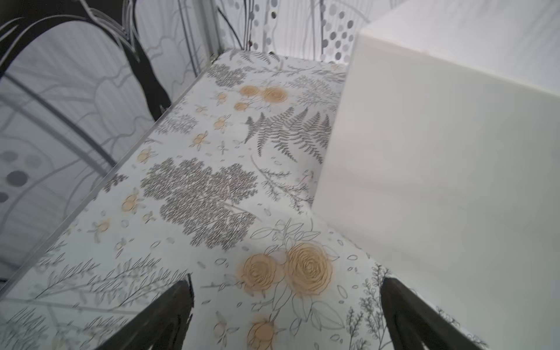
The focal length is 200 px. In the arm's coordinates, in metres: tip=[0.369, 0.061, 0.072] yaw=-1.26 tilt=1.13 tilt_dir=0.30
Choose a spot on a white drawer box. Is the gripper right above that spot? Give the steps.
White drawer box: at (439, 167)
Where the gripper would land: (280, 305)
Gap right in the picture ≈ 0.070 m
Gap up in the picture ≈ 0.039 m
Picture right, in the arm's axes = (cos(yaw), sin(yaw)) = (cos(-1.26), sin(-1.26)) = (0.306, -0.952)
Picture up, in the arm's axes = (-sin(yaw), cos(yaw)) = (0.952, 0.306)
Move = gap right × picture right + gap up × picture up = 0.070 × (0.306, -0.952) + 0.039 × (0.952, 0.306) = (0.059, -0.055) m
Goal = tip + move = (0.369, 0.061) + (0.059, -0.055) = (0.428, 0.006) m
Distance to move = √(0.059² + (-0.055)²) = 0.081 m
Lined up (within 0.02 m)? 0.081 ≥ 0.02, so no
